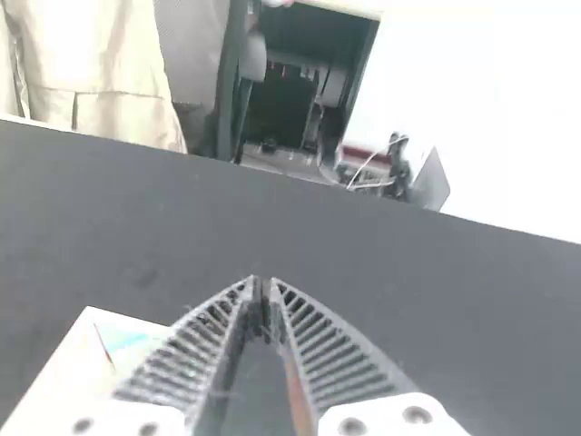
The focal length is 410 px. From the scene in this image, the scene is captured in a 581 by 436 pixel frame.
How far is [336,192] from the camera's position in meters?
0.502

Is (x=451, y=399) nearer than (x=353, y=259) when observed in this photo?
Yes

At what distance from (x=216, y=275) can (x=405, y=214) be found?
23.7cm

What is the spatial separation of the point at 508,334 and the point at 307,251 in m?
0.210

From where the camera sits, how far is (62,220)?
1.366 feet

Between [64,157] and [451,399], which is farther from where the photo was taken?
[64,157]

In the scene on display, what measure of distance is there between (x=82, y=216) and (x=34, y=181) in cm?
7.6

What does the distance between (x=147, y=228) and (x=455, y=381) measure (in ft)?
1.060

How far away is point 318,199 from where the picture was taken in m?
0.489

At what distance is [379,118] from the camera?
4.721 feet

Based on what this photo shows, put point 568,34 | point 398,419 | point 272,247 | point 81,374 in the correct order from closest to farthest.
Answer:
point 398,419 → point 81,374 → point 272,247 → point 568,34

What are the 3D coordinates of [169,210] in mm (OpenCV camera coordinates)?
(-125, -1, 446)

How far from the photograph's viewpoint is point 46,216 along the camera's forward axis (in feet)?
1.368

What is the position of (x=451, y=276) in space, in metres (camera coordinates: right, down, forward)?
(0.177, 0.069, 0.439)

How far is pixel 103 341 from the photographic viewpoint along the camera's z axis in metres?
0.329

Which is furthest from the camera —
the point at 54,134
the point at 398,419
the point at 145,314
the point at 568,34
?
the point at 568,34

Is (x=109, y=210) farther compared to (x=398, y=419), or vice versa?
(x=109, y=210)

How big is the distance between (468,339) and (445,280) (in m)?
0.065

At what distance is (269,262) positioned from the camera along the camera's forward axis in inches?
16.42

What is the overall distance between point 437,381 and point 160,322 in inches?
9.61

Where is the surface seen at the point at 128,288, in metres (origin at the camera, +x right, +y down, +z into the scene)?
(-0.142, 0.070, 0.376)

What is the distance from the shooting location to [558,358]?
390mm

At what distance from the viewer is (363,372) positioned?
0.087 metres
